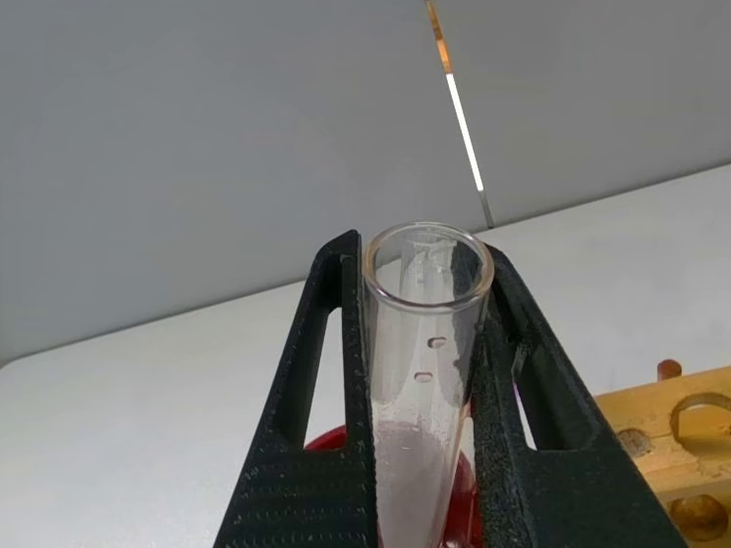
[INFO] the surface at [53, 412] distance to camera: 428 millimeters
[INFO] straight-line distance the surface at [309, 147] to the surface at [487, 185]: 109 millimeters
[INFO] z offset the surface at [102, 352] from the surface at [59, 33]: 145 millimeters
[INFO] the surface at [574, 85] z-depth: 336 millimeters
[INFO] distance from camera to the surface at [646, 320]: 319 millimeters
